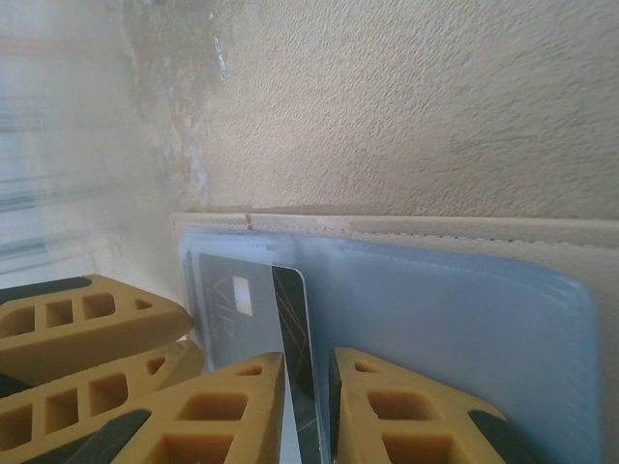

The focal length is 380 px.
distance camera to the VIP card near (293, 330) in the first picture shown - 10.2 centimetres
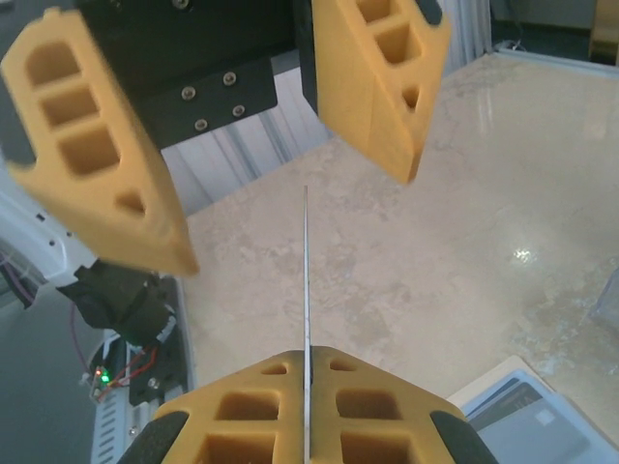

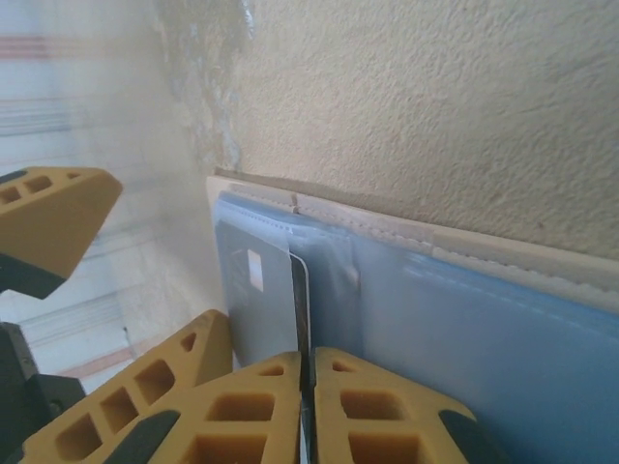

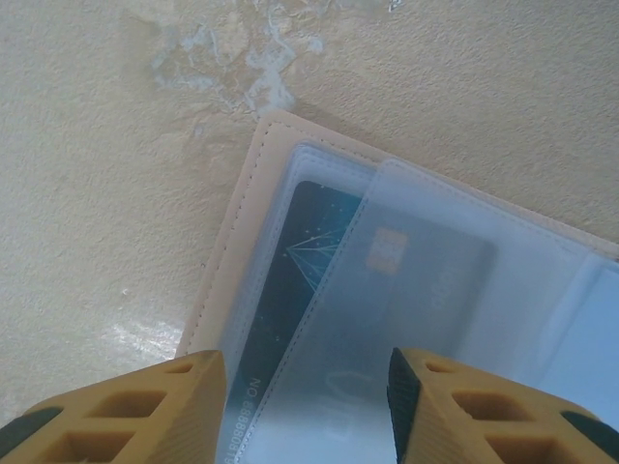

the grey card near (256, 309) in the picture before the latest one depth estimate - 12.7 centimetres
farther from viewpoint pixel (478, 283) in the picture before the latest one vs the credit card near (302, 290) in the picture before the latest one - The credit card near (302, 290) in the picture before the latest one
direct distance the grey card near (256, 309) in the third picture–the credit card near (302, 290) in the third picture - 3.2 centimetres
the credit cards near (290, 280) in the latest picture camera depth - 10.0 centimetres
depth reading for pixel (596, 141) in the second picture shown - 47.9 centimetres
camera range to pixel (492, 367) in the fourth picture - 10.2 centimetres
